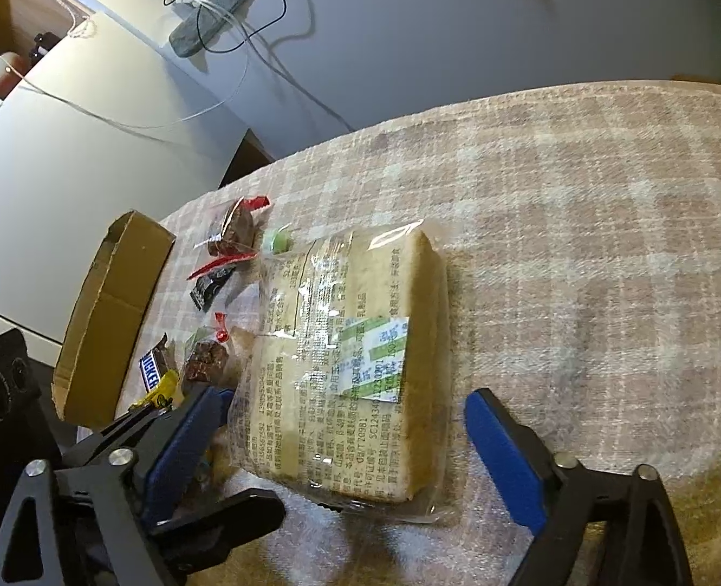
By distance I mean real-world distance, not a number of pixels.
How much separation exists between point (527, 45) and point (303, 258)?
0.578 meters

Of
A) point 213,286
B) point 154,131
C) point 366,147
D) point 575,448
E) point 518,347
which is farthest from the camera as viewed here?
point 154,131

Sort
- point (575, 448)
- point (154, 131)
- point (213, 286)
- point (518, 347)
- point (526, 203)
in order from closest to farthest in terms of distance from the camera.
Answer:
point (575, 448), point (518, 347), point (526, 203), point (213, 286), point (154, 131)

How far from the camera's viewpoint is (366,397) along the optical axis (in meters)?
0.113

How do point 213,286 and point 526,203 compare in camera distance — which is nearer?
point 526,203

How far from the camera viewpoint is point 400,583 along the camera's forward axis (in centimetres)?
9.6

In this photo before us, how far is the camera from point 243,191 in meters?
0.294

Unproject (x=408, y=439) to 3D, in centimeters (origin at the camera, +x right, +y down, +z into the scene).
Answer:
(1.6, 4.8, 10.1)

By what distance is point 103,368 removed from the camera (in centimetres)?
27.0

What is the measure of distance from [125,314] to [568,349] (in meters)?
0.381

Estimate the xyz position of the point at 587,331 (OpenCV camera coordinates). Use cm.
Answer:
(8.7, 1.4, 10.6)

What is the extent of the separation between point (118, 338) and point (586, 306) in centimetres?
39.3

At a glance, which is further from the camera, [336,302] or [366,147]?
[366,147]

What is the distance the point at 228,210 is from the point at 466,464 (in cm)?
21.9

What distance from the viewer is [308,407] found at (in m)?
0.122

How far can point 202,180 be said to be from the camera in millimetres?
635

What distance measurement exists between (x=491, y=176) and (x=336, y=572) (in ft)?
0.674

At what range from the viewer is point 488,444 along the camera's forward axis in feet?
0.301

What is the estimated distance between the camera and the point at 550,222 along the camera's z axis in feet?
0.429

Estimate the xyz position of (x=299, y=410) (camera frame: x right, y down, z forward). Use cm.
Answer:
(-2.3, 4.6, 12.4)

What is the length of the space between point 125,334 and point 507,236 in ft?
1.191

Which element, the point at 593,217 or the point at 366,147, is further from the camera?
the point at 366,147

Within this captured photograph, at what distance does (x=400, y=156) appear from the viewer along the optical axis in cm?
19.8
